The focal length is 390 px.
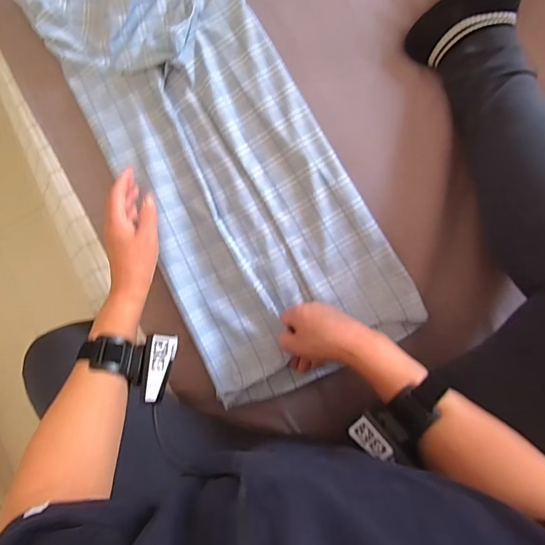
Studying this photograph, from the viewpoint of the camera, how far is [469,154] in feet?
1.628

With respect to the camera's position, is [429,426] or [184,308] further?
[184,308]

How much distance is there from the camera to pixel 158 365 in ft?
1.380

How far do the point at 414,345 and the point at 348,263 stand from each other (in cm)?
12.8

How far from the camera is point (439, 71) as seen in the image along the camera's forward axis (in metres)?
0.519

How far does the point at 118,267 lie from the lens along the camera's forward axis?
0.431 m

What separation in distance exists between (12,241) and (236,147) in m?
1.125

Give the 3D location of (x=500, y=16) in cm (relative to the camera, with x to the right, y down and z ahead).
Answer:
(27.1, -31.1, 47.0)

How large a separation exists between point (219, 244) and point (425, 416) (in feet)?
1.011

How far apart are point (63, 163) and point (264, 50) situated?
0.335 m

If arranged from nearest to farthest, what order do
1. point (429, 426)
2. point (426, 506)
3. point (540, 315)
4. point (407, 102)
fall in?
point (426, 506)
point (429, 426)
point (540, 315)
point (407, 102)

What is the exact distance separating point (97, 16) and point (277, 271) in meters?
0.436

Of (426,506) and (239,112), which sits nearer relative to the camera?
(426,506)

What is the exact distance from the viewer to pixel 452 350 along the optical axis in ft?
1.706

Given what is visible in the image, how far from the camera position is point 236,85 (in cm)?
50.2

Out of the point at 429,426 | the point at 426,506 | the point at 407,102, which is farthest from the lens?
the point at 407,102

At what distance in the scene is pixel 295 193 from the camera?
0.521 meters

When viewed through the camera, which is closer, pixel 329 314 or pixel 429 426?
pixel 429 426

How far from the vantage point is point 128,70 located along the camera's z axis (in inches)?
19.62

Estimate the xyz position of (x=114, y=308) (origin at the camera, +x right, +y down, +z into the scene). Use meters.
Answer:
(-0.172, 0.036, 0.415)

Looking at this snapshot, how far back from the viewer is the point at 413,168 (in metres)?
0.522

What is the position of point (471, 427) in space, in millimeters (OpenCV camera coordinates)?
(167, 128, 383)

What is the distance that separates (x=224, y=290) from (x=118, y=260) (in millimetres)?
162
